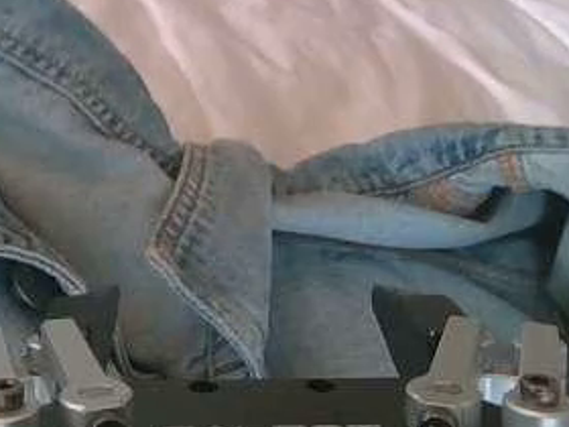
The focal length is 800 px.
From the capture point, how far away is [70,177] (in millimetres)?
296

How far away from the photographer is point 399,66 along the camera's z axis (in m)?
0.73

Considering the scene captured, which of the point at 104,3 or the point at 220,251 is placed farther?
the point at 104,3

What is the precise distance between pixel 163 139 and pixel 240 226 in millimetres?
55

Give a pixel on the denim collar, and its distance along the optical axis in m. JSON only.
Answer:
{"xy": [208, 228], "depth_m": 0.302}

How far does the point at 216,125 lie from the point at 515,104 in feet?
1.26

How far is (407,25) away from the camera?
89.4 centimetres

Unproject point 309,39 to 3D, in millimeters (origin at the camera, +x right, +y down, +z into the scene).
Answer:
(22, -152, 692)

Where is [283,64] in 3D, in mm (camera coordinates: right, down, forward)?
(-1, -120, 635)

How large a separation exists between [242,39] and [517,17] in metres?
0.53

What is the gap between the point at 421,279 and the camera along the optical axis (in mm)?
433

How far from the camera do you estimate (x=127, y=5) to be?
1.981 ft

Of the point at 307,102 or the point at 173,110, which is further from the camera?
the point at 307,102

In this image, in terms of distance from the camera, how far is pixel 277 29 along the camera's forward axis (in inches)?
26.96

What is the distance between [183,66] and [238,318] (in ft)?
1.01

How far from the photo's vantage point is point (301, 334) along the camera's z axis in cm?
36.3

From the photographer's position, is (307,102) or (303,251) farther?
(307,102)

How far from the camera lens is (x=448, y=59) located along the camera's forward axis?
0.84m
